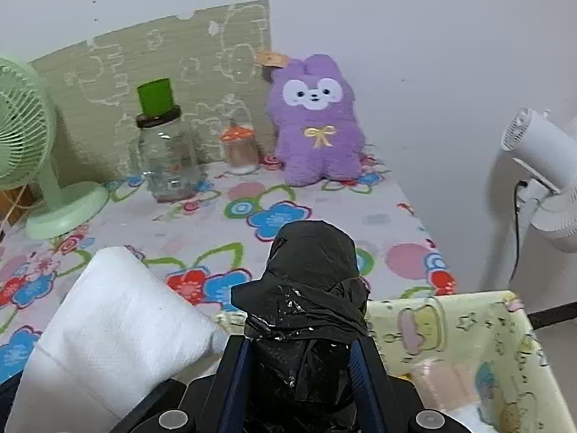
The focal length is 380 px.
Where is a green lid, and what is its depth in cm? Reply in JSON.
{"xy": [157, 98], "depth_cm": 48.3}
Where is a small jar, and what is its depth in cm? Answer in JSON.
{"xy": [240, 147], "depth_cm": 58.6}
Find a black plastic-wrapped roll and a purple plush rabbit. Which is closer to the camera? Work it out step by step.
Black plastic-wrapped roll: at (303, 323), depth ≈ 11.8 cm
Purple plush rabbit: at (316, 123), depth ≈ 53.2 cm
Comparison: 11.8 < 53.2
Closer: black plastic-wrapped roll
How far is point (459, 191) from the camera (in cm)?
76.6
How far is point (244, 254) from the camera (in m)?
0.439
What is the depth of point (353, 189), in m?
0.540
